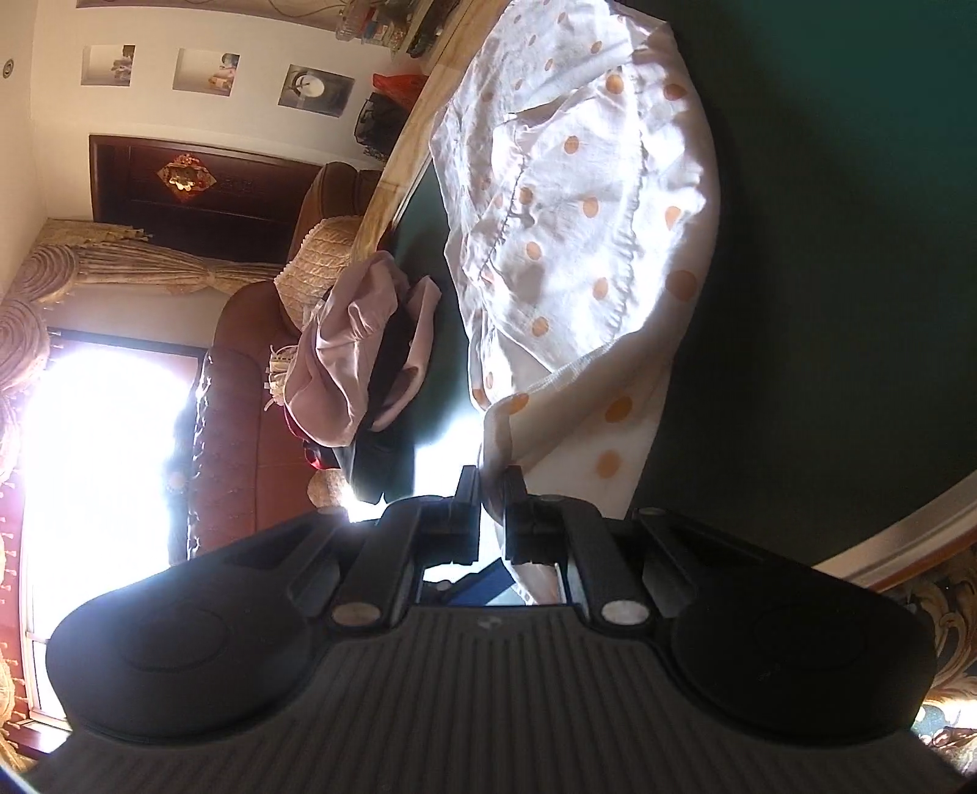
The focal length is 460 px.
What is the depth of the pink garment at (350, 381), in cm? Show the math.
Actual size ≈ 23.3 cm
Opposite edges: (319, 443), (404, 274)
Apparent size = √((404 - 319)² + (443 - 274)²) = 189 px
Depth = focal length × actual size / apparent size = 460 × 23.3 / 189 = 56.7 cm
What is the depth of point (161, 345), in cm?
214.5
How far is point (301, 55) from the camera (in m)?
1.663
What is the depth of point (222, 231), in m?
2.635
